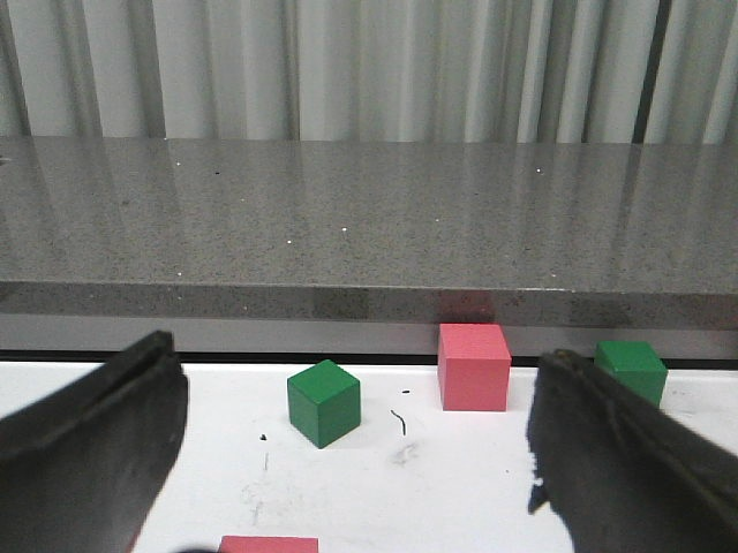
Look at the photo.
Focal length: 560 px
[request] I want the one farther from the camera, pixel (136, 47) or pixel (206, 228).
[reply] pixel (136, 47)
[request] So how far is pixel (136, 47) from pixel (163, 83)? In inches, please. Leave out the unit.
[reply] 3.5
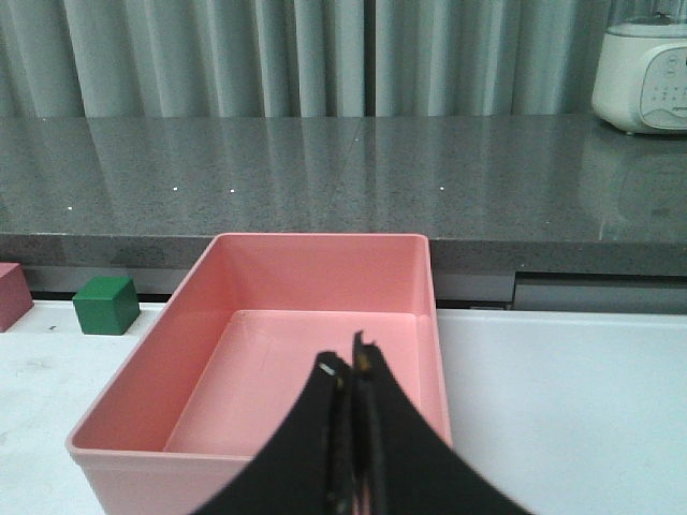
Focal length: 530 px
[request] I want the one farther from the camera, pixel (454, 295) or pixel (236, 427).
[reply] pixel (454, 295)
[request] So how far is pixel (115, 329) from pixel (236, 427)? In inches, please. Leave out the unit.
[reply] 8.9
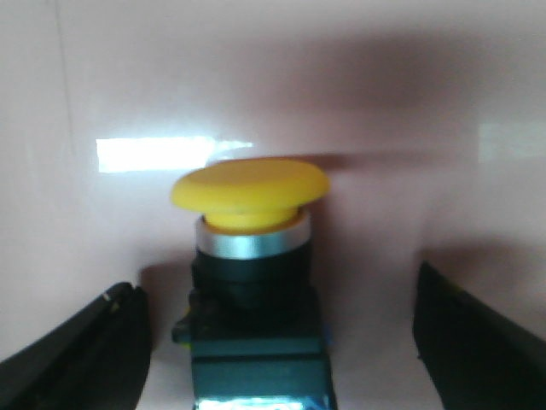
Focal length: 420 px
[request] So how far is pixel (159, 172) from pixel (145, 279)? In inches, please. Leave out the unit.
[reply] 1.3
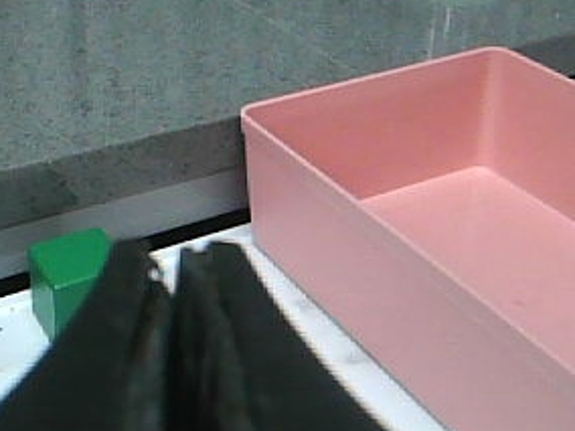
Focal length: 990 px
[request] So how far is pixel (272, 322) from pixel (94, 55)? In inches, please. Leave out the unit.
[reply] 26.7
